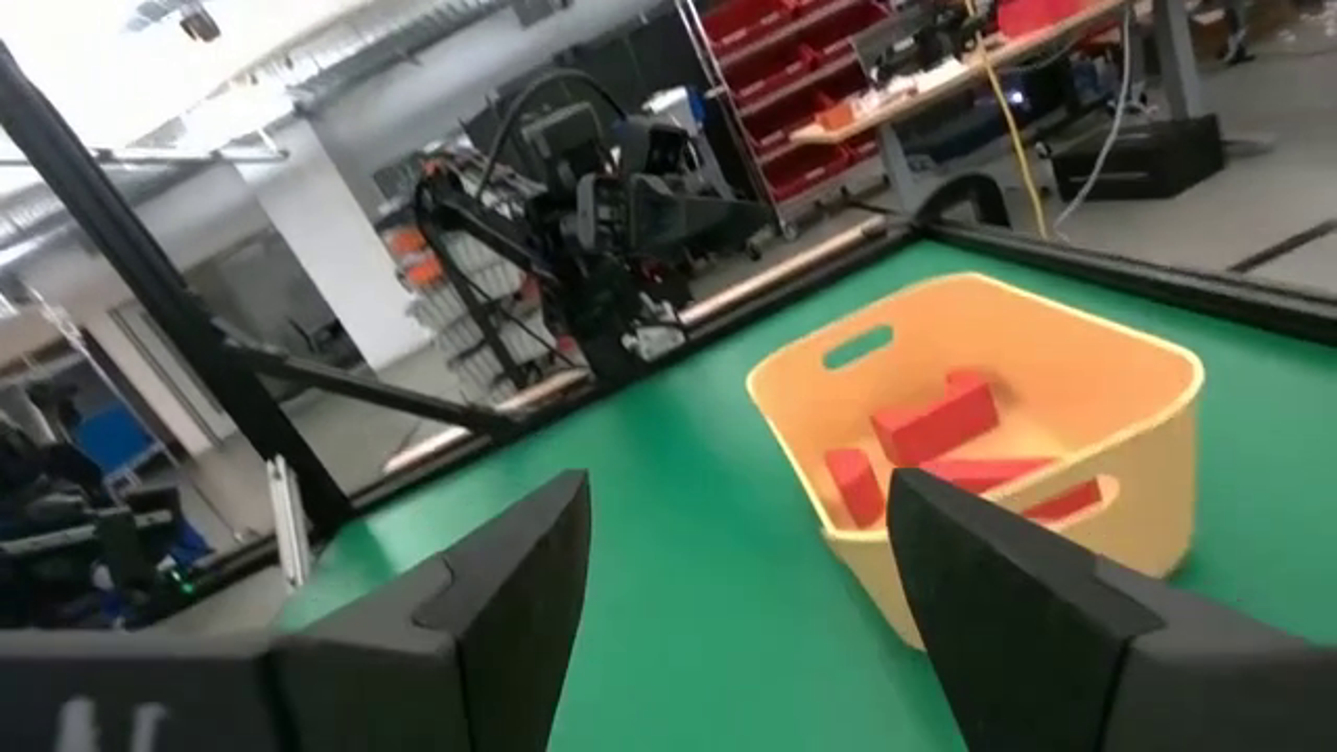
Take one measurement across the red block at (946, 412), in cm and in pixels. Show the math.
Physical size ~ 6.3 cm
Edge pixels: (882, 445), (989, 392)
Apparent size = sqrt((989 - 882)**2 + (445 - 392)**2) = 119 px
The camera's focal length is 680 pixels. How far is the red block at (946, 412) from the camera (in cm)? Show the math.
Depth = focal length * physical size / apparent size = 680 * 6.3 / 119 = 36.0 cm
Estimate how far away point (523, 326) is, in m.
2.612
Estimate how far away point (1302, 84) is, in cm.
276.3
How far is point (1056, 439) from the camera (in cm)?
33.3
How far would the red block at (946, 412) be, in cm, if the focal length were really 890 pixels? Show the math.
Depth = focal length * physical size / apparent size = 890 * 6.3 / 119 = 47.1 cm
